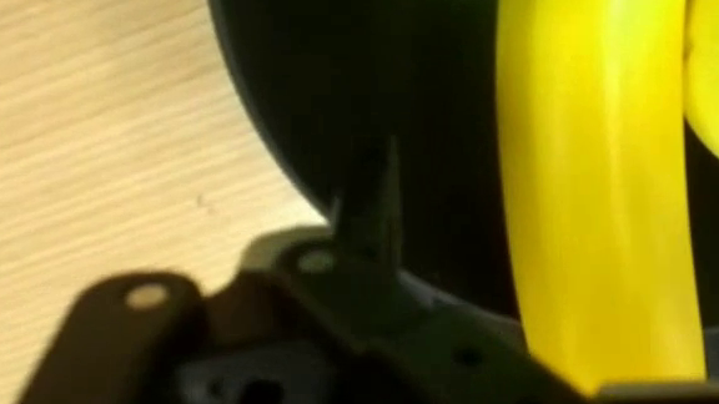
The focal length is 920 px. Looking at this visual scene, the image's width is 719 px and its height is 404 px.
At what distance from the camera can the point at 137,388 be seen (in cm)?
9.7

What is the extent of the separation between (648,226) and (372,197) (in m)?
0.06

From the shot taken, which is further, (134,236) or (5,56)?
(134,236)

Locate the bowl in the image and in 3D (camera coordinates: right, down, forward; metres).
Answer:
(340, 44), at (-0.004, -0.032, 0.185)

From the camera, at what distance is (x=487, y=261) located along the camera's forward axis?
0.648 ft

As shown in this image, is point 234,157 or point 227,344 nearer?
point 227,344

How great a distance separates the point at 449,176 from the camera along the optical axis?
0.658 feet

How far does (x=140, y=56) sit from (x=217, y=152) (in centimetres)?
3.2

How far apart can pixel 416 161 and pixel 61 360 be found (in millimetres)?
107

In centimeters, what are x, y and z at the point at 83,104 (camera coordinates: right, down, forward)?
(-6.8, -2.5, 24.0)

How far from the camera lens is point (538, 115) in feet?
0.55

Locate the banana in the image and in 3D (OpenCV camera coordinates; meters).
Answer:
(596, 193), at (0.044, -0.001, 0.165)

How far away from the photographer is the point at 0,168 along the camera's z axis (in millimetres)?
252

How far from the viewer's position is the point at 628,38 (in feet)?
0.52

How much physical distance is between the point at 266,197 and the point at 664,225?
120mm

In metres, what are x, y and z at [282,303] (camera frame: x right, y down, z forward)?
(-0.009, 0.012, 0.112)

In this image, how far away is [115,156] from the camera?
0.25m

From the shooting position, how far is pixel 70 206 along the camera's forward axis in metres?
0.26

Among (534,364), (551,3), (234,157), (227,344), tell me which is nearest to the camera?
(534,364)
